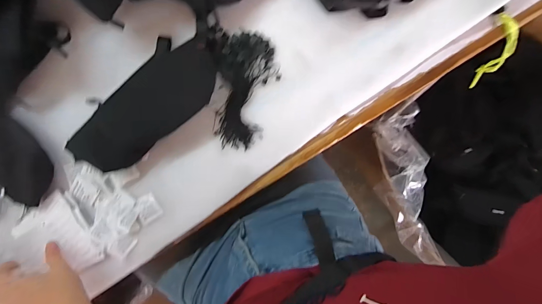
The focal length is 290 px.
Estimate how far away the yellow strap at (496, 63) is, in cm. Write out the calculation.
Edge pixels: (502, 11), (474, 87)
True size ~ 13.6 cm
Apparent size = sqrt((502 - 474)**2 + (87 - 11)**2) = 81 px
Distance from the camera = focal length * true size / apparent size = 290 * 13.6 / 81 = 48.7 cm
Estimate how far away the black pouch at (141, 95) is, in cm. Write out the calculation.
Edge pixels: (198, 36), (87, 162)
True size ~ 24.8 cm
Apparent size = sqrt((198 - 87)**2 + (162 - 36)**2) = 168 px
Distance from the camera = focal length * true size / apparent size = 290 * 24.8 / 168 = 42.8 cm
